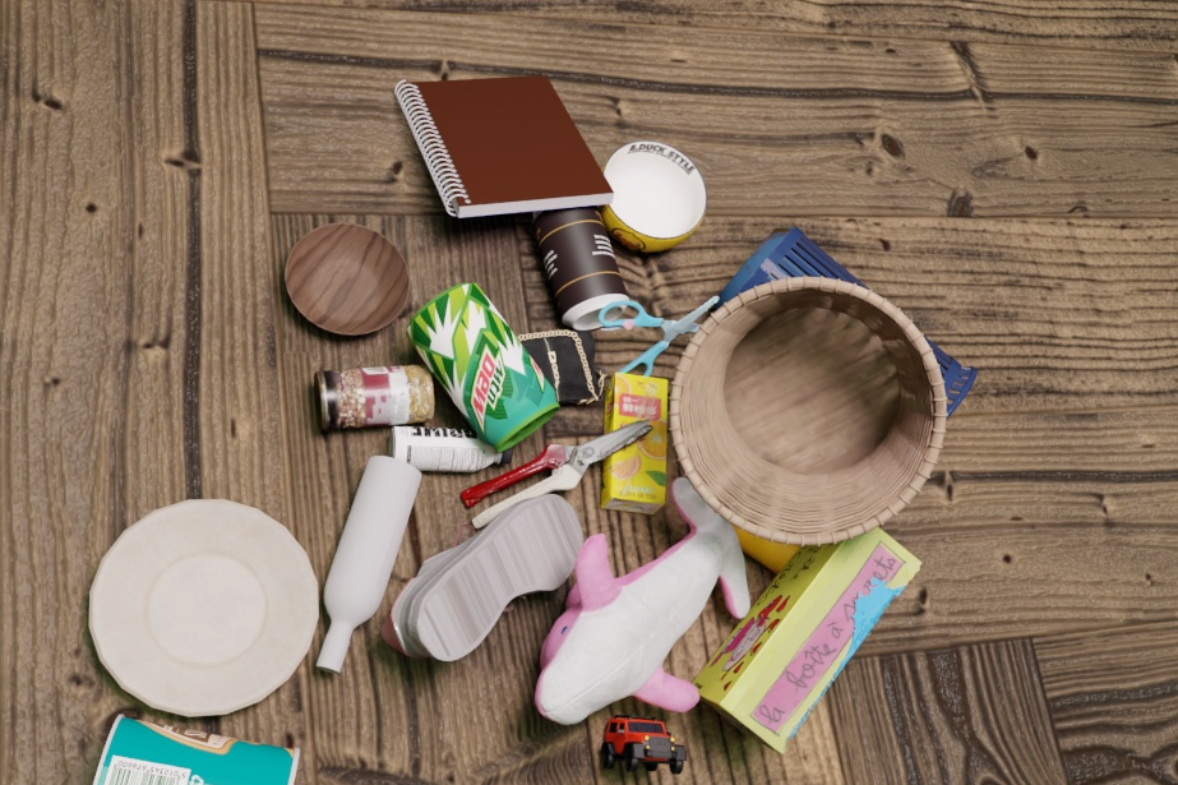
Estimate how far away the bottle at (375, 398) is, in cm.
110.1
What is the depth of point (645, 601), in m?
1.010
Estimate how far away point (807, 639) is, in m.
1.043
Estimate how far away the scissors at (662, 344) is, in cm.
118.6
